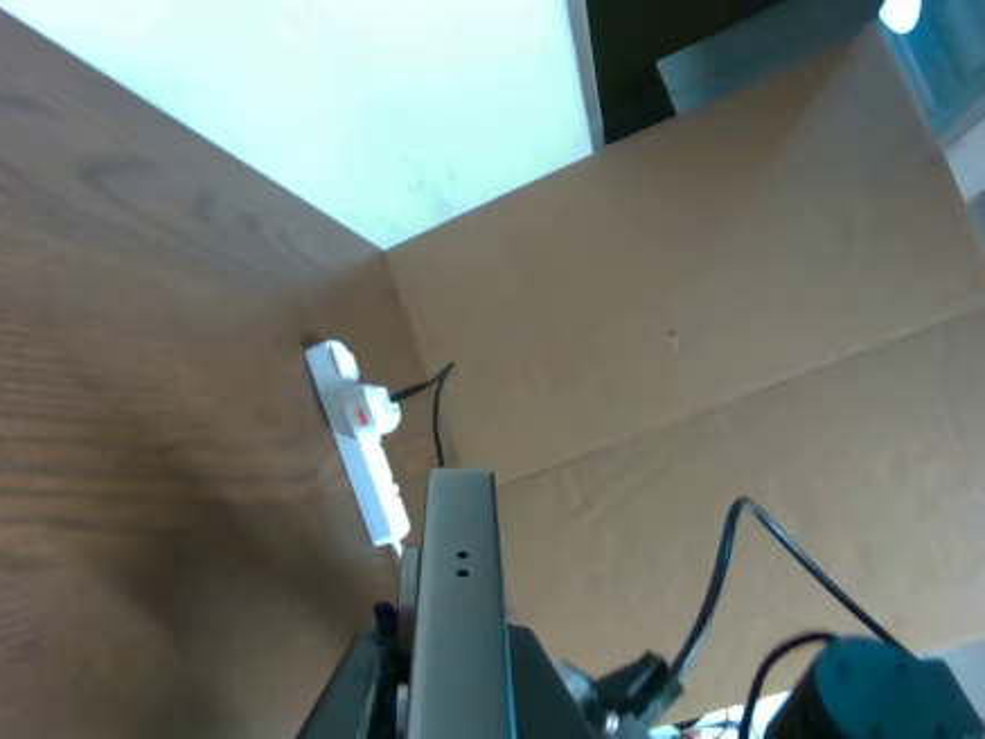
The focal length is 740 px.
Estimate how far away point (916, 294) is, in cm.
96.6
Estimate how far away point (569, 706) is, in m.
0.071
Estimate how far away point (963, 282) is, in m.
0.950
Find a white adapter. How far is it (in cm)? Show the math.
Location: (364, 415)
Endpoints: (337, 341), (406, 532)
Size in the image = sqrt((406 - 337)^2 + (532 - 341)^2) = 203 px
Real size: about 20.6 cm
Distance from the camera = focal length * real size / size in the image = 740 * 20.6 / 203 = 75.1 cm
